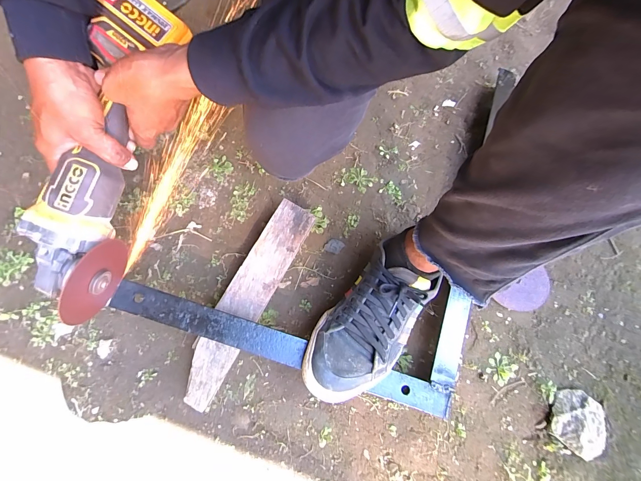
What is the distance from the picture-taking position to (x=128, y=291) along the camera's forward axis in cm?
39.8

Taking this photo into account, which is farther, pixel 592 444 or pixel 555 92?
pixel 592 444

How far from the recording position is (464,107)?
599 mm

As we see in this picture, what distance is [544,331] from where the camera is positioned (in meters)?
0.479

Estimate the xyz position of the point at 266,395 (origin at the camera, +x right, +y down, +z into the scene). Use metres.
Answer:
(-0.081, 0.234, 0.456)

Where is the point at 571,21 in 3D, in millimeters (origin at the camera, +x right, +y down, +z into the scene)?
(146, -128, 177)

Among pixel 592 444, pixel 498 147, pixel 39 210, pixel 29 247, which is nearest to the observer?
pixel 498 147

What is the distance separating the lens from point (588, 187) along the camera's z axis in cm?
17.7

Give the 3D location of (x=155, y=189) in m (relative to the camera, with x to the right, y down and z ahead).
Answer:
(-0.234, -0.072, 0.431)

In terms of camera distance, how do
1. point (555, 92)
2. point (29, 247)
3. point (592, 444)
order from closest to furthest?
point (555, 92) → point (592, 444) → point (29, 247)

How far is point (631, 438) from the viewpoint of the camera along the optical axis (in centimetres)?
41.7

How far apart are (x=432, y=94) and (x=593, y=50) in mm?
495

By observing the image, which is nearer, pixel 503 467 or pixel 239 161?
pixel 503 467

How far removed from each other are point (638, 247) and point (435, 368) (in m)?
0.451

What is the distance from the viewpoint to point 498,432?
1.436 ft

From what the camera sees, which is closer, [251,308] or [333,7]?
[333,7]

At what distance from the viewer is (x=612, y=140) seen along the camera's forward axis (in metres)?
0.159

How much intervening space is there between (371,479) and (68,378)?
18.79 inches

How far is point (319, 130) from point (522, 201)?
23.6cm

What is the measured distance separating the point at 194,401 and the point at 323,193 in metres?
0.380

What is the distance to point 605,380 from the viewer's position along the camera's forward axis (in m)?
0.444

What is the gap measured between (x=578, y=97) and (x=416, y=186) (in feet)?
1.256

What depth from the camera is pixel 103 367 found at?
1.548 ft
